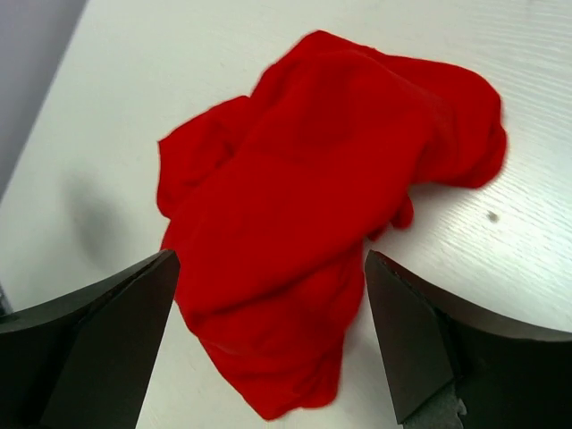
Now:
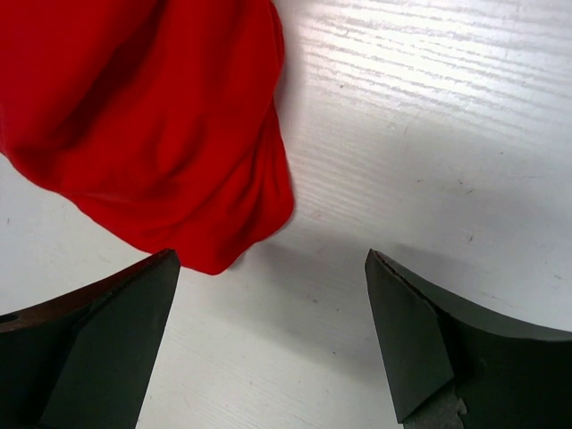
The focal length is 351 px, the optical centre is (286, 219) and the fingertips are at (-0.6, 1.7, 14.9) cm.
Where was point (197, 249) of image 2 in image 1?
[263, 397]
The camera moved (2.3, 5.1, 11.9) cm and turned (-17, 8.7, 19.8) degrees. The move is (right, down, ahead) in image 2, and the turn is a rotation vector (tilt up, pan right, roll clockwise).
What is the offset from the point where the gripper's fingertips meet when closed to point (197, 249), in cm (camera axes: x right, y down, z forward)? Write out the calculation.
Match in image 1: (263, 397)
Lens distortion: small
Without the rotation = (263, 397) rotated by (17, -8.7, -19.8) degrees = (254, 289)
Disparity in x = 254 − 197 = 57 px
Pixels from centre = 254 − 286 = -32 px
Depth = (focal length × move right − pixels from centre × move ahead) ÷ disparity = (351 × 2.3 − (-32) × 11.9) ÷ 57 = (807.3 − (-380.8)) ÷ 57 = 1188.1 ÷ 57 = 20.8 cm
Right of the camera = (x − centre x) × depth ÷ focal length = (197 − 286) × 20.8 ÷ 351 = -5.3 cm
Down from the camera = (y − centre y) × depth ÷ focal length = (249 − 219) × 20.8 ÷ 351 = 1.8 cm
Offset = (right, down, depth) − fingertips = (-5.3, 1.8, 20.8) − (-0.6, 1.7, 14.9) = (-4.7, 0.1, 5.9) cm
Would the fingertips close on that exact spot? no
